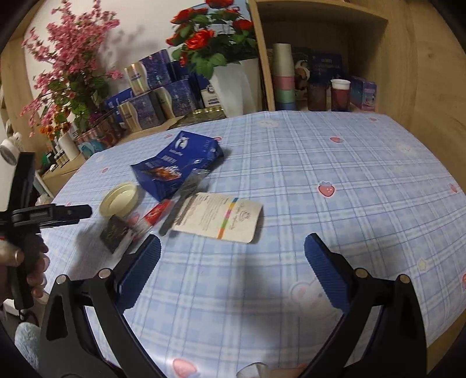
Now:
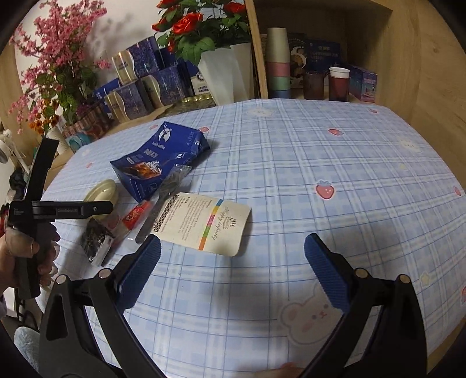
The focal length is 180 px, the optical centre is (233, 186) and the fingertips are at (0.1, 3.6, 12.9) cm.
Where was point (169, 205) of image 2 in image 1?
[189, 202]
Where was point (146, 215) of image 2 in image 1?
[168, 211]
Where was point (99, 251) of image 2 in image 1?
[121, 244]
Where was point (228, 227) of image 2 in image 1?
[243, 219]
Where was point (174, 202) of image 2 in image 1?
[194, 200]
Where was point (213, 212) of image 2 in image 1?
[229, 207]
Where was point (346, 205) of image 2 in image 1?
[345, 201]
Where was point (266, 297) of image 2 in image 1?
[278, 278]
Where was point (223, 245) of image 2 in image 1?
[239, 234]
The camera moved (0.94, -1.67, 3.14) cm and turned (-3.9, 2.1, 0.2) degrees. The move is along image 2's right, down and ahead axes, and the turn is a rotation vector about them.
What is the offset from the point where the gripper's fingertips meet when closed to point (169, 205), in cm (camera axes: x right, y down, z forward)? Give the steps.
In image 1: (189, 202)
Lens distortion: small
Without the rotation = (189, 202) rotated by (3.9, -2.1, -0.2) degrees = (182, 190)
Disparity in y = 190 - 205 = -15 px
Pixels from centre = 190 - 186 = 4 px
Depth = (focal length × move down - pixels from centre × move ahead) / disparity = (180 × (-1.67) - 4 × 3.14) / (-15) = (-300.6 - 12.56) / (-15) = -313.16 / (-15) = 20.9 cm
Right of the camera ≈ -7.9 cm
Down from the camera ≈ 2.3 cm
Offset = (right, down, depth) - fingertips = (-7.9, 2.3, 20.9) - (0.1, 3.6, 12.9) = (-8.0, -1.3, 8.0) cm
Is that point where the fingertips would close? no
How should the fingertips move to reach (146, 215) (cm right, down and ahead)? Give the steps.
In image 1: (168, 211)
Lens distortion: too large to triangulate
Depth by eye ≈ 21.1 cm
Right of the camera ≈ -11.2 cm
Down from the camera ≈ 3.8 cm
Offset = (right, down, depth) - fingertips = (-11.2, 3.8, 21.1) - (0.1, 3.6, 12.9) = (-11.3, 0.2, 8.2) cm
Is that point where the fingertips would close? no
